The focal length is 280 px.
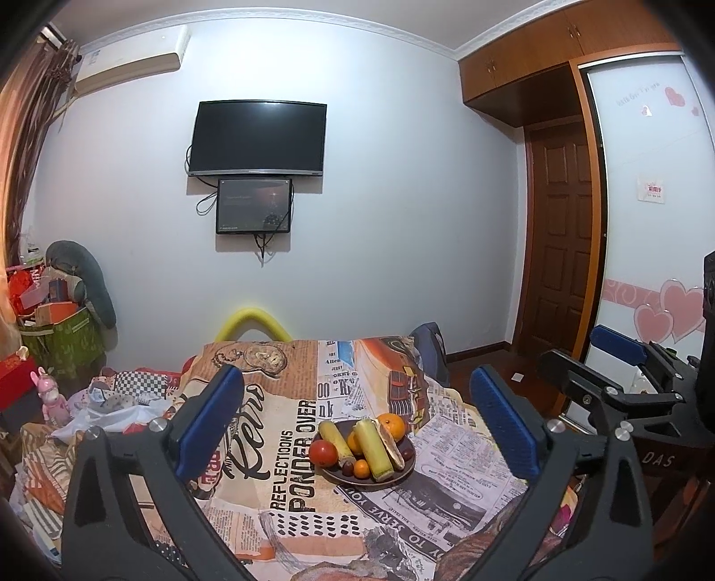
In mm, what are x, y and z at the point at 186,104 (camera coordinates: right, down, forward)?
(-978, -1043, 1067)

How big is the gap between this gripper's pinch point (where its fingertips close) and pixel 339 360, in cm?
68.3

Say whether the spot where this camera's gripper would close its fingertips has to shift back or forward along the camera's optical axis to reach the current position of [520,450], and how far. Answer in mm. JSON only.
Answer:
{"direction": "back", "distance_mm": 65}

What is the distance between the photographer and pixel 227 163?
1.184 meters

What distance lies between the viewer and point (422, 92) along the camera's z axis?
5.013 ft

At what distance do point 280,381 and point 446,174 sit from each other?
5.489 ft

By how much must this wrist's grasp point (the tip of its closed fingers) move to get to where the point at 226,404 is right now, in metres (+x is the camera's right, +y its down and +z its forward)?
(-0.053, 0.012, -0.037)

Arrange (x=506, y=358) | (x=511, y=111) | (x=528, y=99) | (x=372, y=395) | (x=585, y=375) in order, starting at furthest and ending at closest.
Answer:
(x=506, y=358) → (x=511, y=111) → (x=528, y=99) → (x=372, y=395) → (x=585, y=375)

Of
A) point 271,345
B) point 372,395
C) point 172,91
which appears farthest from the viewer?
point 172,91

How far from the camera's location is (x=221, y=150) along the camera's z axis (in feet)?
3.790

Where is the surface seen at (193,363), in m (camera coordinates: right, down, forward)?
(-0.533, 0.243, 0.749)

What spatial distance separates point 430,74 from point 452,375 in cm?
222.5

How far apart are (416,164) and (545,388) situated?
182.4cm

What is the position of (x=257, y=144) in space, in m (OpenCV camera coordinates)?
(-0.523, -0.742, 1.216)

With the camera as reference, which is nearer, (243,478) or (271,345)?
(243,478)

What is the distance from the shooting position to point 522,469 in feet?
0.204

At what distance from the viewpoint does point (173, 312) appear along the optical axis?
1.280m

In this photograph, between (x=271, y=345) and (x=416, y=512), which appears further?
(x=271, y=345)

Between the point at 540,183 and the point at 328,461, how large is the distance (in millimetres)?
2366

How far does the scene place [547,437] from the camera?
6.0 centimetres

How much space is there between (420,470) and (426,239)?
1.526m

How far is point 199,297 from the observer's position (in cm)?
132.6

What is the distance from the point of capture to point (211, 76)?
107.1 cm

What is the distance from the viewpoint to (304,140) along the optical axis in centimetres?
130.1

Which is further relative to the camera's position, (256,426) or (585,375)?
(256,426)

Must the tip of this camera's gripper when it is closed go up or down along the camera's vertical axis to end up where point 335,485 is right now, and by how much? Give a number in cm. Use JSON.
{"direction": "down", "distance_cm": 29.1}

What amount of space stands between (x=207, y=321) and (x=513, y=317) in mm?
2368
